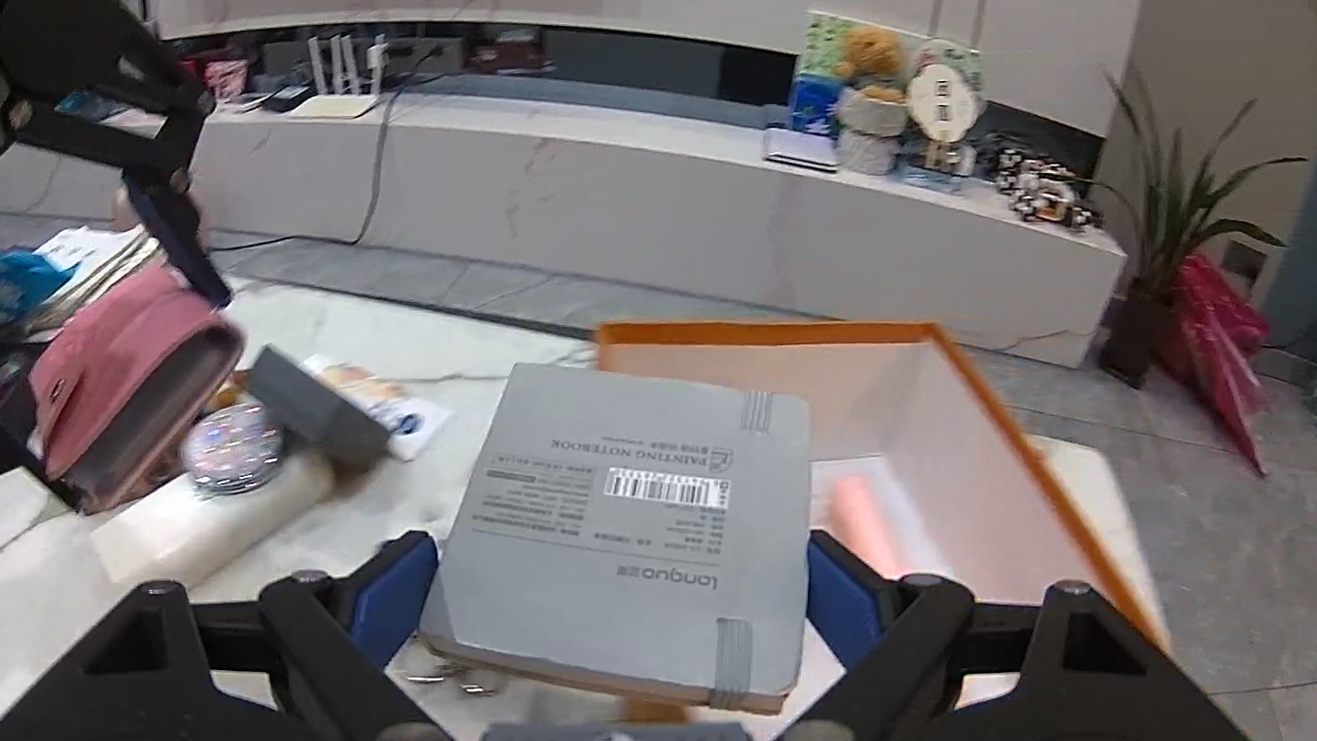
**Question:** Is the grey painting notebook near (639,522) closer to the camera or farther from it than the glittery round compact near (233,462)?
**Answer:** Closer.

**Question:** Toward the grey painting notebook near (639,522): does the orange box near (1010,480) go closer to the camera or farther from the camera?
**Answer:** Closer.

**Question:** Please say whether the grey painting notebook near (639,522) is too wide for gripper fingers that open to 5 cm. (Y/N)
**Answer:** Y.

**Question:** the move from the dark grey box near (317,407) to the glittery round compact near (233,462) in camera left/right, up/down, forward/back?
**Answer:** Left 5.8 cm / down 3.3 cm / back 0.2 cm.

**Question:** Is the dark grey box near (317,407) found to the left or right of the orange box near (1010,480) in this wrist-cam image?
**Answer:** Left.

**Question:** In the wrist camera image, does the orange box near (1010,480) need to be moved right or left to be at the grey painting notebook near (639,522)?
**Answer:** Left.

